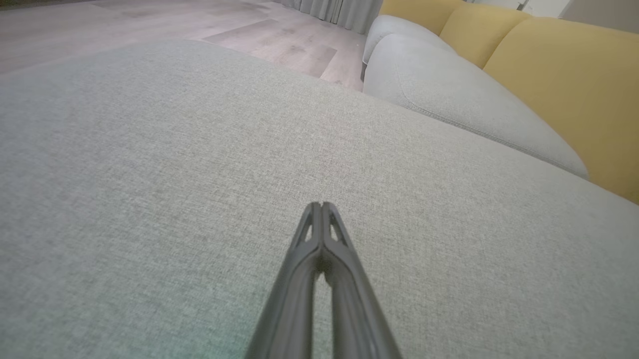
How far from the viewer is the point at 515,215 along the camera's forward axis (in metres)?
0.217

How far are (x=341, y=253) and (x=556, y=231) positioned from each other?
256 mm

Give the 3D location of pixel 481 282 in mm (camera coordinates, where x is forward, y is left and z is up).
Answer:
(158, -107, -60)

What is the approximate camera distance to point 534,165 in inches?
13.25

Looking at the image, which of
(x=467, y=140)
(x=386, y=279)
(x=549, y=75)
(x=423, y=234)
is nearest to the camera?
(x=386, y=279)

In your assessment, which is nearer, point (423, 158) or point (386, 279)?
point (386, 279)

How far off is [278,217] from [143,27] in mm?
1747

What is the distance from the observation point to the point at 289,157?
0.194m

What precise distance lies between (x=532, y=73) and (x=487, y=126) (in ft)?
2.422

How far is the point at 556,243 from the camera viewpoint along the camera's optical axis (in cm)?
20.4

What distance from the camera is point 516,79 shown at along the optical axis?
1.059 meters

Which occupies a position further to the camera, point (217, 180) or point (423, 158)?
point (423, 158)

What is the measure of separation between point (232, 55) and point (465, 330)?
1.328 feet

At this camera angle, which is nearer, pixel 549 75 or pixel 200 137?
pixel 200 137

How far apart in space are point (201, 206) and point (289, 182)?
2.34 inches

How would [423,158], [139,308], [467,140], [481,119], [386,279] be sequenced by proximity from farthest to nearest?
1. [481,119]
2. [467,140]
3. [423,158]
4. [386,279]
5. [139,308]

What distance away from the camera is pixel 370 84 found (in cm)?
98.0

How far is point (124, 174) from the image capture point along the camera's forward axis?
0.147 meters

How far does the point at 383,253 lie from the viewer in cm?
15.4

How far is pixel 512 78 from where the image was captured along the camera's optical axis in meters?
1.089

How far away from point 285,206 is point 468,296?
12.7cm

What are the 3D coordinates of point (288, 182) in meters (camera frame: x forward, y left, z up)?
(0.174, 0.022, 0.006)

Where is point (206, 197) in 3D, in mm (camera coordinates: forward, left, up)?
(150, 69, -4)
